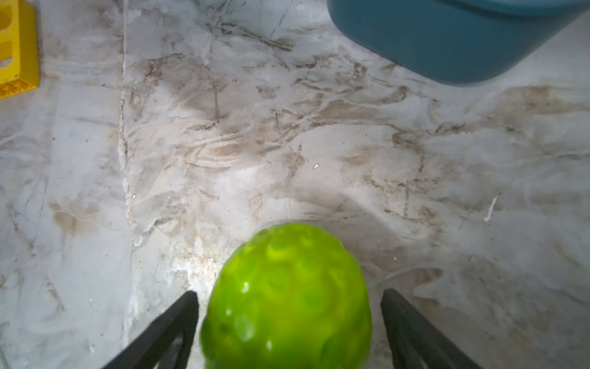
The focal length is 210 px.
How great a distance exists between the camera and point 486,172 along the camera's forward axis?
0.130 meters

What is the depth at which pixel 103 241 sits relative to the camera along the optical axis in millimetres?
171

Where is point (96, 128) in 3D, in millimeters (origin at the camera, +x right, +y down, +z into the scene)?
(-186, -48, 198)

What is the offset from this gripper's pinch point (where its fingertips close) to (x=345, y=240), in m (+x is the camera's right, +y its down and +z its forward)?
(0.036, -0.015, 0.042)

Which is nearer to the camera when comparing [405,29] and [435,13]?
[435,13]

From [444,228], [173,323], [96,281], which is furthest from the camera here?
[96,281]

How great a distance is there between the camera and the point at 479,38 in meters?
0.105

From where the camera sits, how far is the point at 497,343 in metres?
0.112

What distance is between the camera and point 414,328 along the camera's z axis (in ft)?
0.236

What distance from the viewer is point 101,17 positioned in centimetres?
23.2

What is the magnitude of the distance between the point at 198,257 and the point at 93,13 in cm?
29.3

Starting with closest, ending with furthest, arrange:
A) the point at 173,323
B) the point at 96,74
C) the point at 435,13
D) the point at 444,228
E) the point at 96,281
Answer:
the point at 173,323, the point at 435,13, the point at 444,228, the point at 96,281, the point at 96,74

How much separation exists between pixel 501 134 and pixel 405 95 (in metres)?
0.064

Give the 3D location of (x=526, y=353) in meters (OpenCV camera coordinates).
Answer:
(0.125, 0.084, 0.109)

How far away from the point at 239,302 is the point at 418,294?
0.109 m

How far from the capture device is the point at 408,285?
125 mm

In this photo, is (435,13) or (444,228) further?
(444,228)

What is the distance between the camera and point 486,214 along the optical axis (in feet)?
0.413

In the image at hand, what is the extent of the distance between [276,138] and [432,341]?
13.7 centimetres

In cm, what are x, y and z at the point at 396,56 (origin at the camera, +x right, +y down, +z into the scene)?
(7.6, -8.5, 14.8)

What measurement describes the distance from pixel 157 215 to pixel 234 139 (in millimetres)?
84

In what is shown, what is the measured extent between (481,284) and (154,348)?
163 mm

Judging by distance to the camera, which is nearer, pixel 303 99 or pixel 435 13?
pixel 435 13

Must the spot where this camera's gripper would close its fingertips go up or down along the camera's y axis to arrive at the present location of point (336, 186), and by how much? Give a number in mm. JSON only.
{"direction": "up", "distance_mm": 49}

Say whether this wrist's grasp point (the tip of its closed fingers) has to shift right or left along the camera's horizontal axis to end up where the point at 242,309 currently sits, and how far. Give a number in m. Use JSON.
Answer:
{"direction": "left", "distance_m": 0.017}

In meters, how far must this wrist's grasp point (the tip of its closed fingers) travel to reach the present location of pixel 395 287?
0.071

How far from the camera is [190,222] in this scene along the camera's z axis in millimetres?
160
